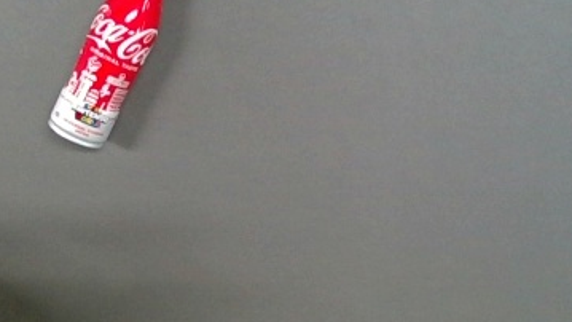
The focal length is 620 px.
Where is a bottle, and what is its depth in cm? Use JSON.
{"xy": [123, 29], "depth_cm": 49.4}
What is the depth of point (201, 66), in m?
0.551
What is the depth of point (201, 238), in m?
0.586
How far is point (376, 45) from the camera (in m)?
0.537
